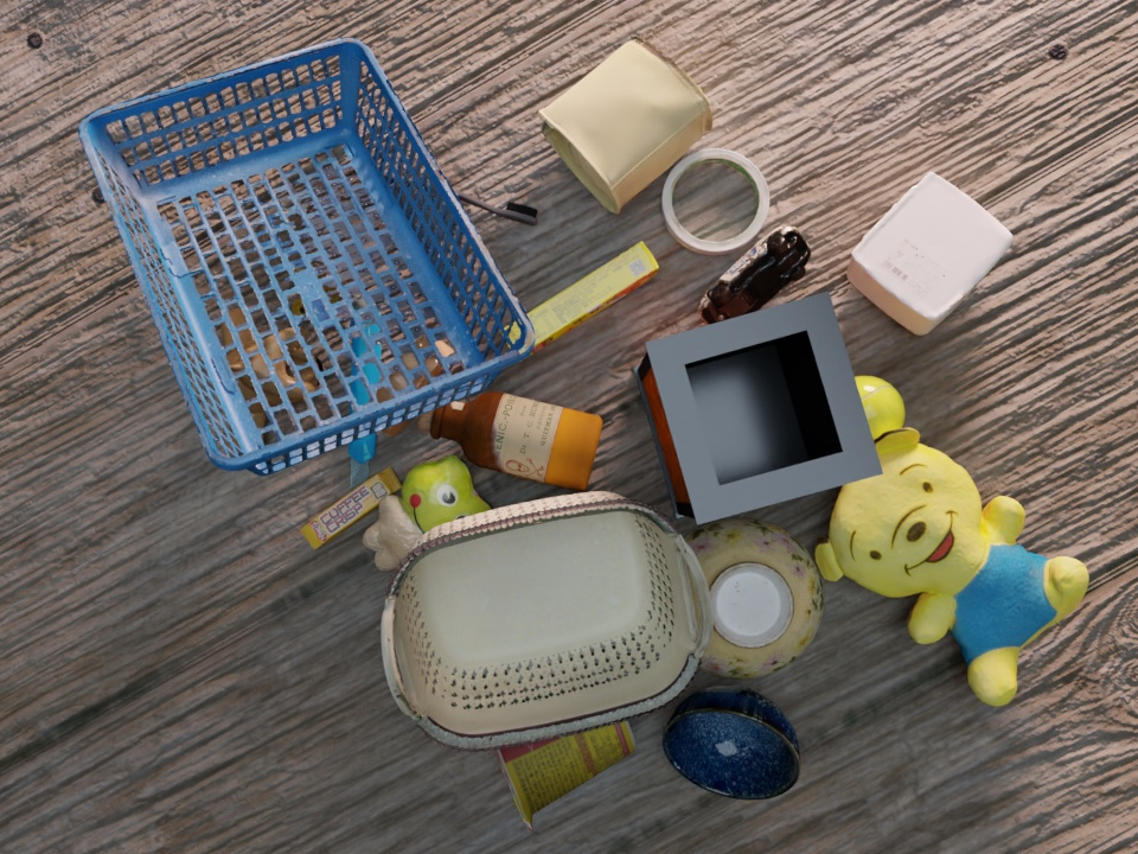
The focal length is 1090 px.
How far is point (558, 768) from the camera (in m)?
0.875
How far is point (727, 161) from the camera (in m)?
0.963
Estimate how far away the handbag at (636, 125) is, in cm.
95.3
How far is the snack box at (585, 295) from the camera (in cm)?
96.4
